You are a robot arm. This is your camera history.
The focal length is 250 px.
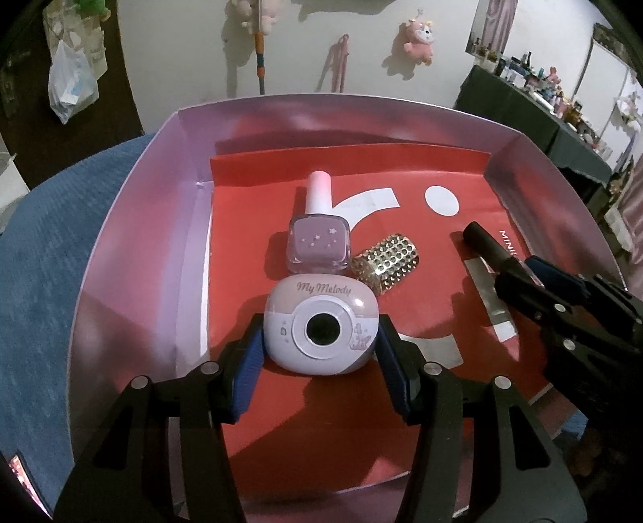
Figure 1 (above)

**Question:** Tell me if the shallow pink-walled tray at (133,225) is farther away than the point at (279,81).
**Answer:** No

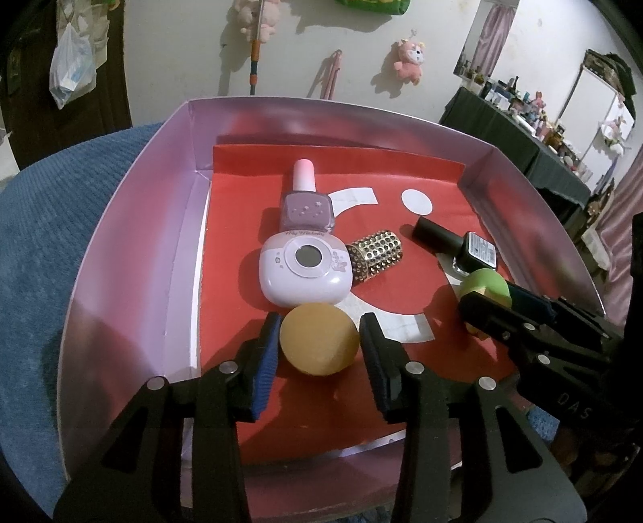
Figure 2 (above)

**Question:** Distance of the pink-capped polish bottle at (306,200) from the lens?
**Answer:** 159 millimetres

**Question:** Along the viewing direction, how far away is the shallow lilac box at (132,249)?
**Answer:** 88 millimetres

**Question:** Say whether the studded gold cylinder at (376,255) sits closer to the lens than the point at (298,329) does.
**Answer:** No

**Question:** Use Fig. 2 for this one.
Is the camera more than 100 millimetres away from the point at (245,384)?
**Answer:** No

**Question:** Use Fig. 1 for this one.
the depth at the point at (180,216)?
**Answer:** 140 millimetres

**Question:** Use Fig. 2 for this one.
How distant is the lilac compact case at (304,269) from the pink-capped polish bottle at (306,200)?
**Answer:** 55 millimetres

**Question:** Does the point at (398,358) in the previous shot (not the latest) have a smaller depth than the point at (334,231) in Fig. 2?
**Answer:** Yes

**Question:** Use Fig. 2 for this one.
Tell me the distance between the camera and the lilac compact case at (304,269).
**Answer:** 125 millimetres

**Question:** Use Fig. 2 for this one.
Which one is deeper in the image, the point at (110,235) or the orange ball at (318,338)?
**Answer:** The orange ball at (318,338)

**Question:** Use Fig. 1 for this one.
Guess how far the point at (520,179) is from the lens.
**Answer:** 186 millimetres

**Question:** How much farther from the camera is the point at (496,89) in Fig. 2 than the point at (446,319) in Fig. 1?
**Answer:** 816 millimetres

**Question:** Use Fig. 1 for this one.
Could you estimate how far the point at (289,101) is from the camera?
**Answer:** 141 millimetres

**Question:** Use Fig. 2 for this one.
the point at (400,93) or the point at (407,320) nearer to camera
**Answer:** The point at (407,320)

